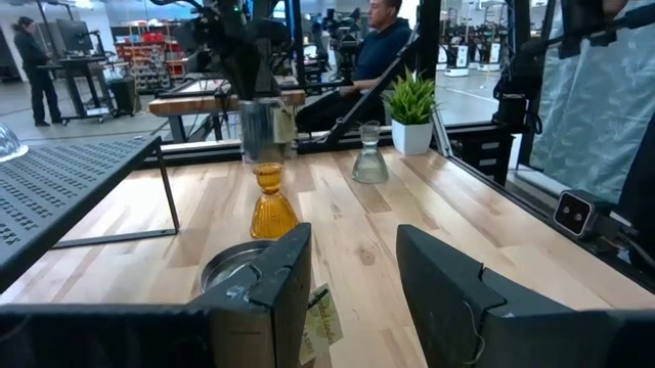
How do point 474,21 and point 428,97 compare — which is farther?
point 474,21

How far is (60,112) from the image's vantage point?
3.704 metres

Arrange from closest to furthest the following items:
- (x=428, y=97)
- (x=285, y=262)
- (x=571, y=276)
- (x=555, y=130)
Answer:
(x=285, y=262) < (x=571, y=276) < (x=428, y=97) < (x=555, y=130)

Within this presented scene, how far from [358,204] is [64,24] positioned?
4354 millimetres

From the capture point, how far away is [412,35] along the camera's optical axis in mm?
707

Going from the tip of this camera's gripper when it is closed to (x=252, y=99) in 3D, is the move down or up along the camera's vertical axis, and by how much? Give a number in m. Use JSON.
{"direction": "up", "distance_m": 0.156}

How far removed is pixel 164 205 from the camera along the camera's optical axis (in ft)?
1.848

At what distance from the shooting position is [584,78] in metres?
1.557

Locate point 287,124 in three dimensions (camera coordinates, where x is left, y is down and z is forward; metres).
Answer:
(0.065, -0.097, 0.500)

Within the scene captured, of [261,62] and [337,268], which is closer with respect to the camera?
[337,268]

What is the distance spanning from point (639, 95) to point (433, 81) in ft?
4.115

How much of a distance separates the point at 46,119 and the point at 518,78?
14.986 feet

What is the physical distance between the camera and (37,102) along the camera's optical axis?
349.9 centimetres

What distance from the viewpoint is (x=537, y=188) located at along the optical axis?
1.722m

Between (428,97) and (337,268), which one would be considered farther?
(428,97)

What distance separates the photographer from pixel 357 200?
0.543 m

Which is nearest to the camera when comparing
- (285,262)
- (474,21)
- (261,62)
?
(285,262)

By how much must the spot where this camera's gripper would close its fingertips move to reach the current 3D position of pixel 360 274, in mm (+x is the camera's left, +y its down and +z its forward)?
(-25, 78, 264)

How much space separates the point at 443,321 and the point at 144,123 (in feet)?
13.583

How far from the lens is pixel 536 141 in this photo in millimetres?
1856

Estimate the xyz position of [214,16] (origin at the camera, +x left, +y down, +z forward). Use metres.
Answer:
(0.162, -0.241, 0.462)

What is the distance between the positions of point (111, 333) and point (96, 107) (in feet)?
15.304

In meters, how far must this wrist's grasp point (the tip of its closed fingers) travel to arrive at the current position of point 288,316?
0.049

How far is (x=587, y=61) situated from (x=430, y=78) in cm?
133.5

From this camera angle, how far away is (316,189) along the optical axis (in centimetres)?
59.1

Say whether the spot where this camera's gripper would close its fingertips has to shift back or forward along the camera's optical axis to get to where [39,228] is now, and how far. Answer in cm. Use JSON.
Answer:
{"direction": "forward", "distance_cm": 10.5}

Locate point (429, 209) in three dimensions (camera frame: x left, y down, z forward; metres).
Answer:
(-0.151, 0.031, 0.504)
